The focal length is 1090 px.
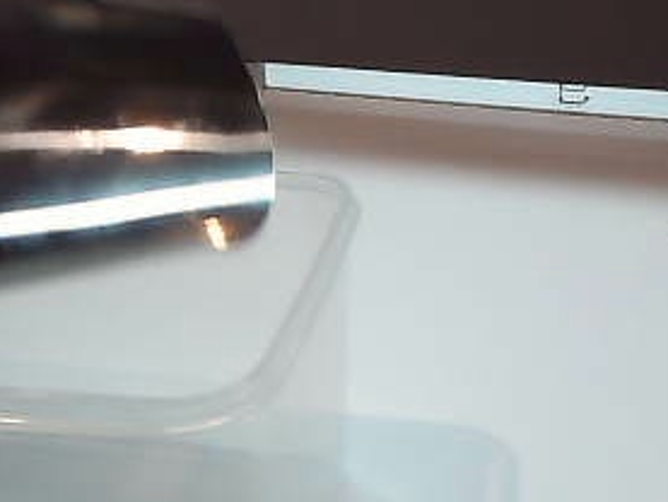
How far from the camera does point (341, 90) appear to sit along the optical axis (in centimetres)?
74.2

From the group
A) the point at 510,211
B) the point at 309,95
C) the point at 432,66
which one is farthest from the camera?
the point at 309,95

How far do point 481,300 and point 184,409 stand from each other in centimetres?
26.5

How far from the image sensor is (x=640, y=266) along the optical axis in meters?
0.503

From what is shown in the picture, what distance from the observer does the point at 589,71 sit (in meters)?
0.647

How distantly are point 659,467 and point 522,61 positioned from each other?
1.124ft

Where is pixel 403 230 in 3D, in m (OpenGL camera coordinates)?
(0.035, 0.010, -0.548)

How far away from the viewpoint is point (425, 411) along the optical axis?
0.406 m

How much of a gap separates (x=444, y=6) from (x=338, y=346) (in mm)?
287

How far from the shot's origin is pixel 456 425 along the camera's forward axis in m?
0.397

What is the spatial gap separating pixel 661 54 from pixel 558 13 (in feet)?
0.207

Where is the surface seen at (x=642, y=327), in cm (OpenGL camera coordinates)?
(12.9, -3.2, -45.6)

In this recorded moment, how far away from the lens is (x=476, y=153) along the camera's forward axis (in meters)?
0.638

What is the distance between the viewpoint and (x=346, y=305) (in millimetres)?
481

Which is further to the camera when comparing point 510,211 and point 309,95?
point 309,95

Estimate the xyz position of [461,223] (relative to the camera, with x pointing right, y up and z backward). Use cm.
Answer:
(6.5, 1.4, -55.4)

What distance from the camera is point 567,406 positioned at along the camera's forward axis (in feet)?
1.330

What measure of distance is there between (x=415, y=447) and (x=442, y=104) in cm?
36.8

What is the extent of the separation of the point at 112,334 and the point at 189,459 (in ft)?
0.176

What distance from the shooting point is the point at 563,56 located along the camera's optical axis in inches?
25.57

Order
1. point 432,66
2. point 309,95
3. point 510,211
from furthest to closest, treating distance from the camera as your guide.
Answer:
point 309,95 → point 432,66 → point 510,211
